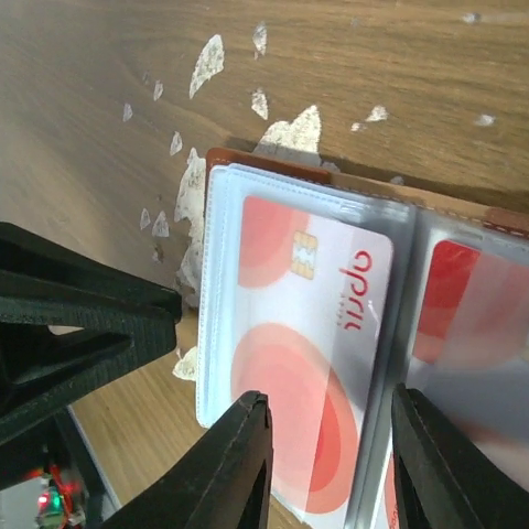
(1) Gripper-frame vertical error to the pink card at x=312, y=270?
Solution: Up 0.023 metres.
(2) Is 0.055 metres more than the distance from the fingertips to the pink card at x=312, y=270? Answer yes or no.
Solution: Yes.
